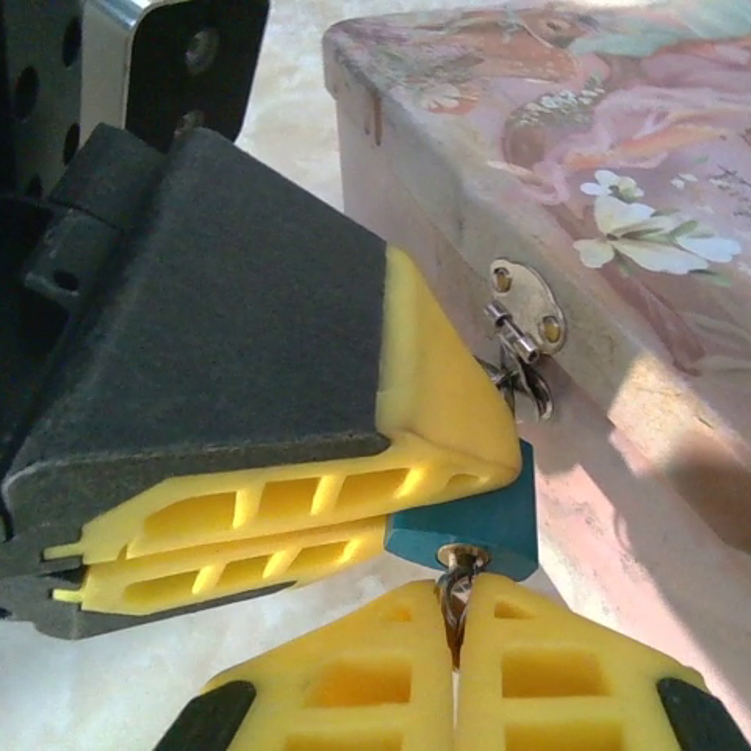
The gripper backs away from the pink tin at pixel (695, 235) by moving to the left.
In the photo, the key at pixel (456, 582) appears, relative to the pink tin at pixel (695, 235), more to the left.
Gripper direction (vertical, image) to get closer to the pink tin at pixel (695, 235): up.
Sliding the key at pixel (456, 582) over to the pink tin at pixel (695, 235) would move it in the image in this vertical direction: up.
